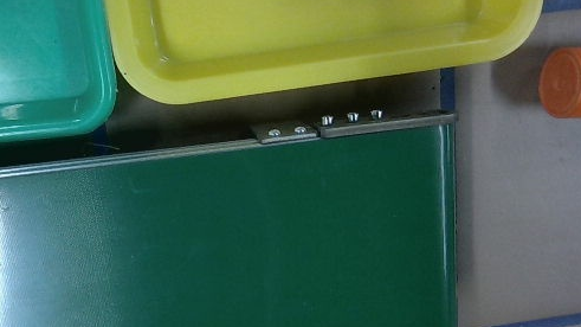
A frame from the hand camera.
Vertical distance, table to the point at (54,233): 67 mm
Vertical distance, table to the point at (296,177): 66 mm
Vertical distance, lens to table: 364 mm
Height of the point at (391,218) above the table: 66 mm
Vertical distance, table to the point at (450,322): 67 mm
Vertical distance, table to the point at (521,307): 0 mm
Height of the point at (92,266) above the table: 67 mm
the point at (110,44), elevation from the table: 29 mm
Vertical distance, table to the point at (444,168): 65 mm
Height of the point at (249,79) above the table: 28 mm
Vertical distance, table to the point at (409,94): 0 mm
